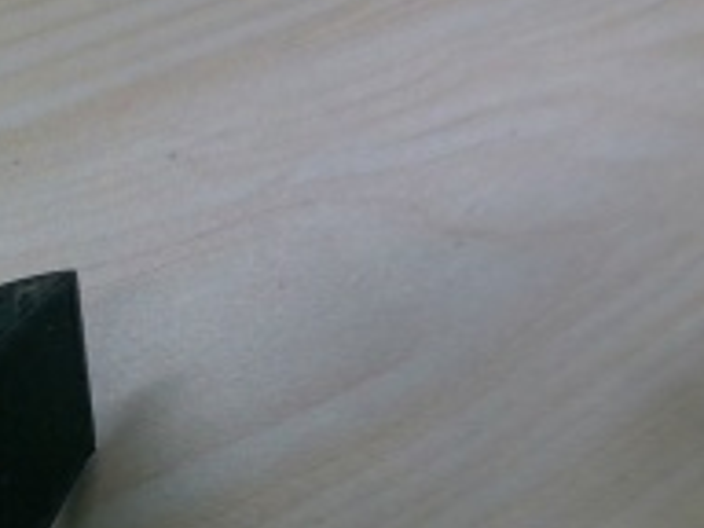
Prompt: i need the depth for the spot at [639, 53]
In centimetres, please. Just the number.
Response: 13.0

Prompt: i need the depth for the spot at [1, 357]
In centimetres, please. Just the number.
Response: 7.4

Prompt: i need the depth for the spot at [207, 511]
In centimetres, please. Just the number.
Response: 9.9

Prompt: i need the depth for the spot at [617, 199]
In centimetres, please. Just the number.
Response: 11.8

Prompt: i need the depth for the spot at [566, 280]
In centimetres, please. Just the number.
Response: 11.2

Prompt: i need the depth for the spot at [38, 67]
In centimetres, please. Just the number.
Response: 13.0

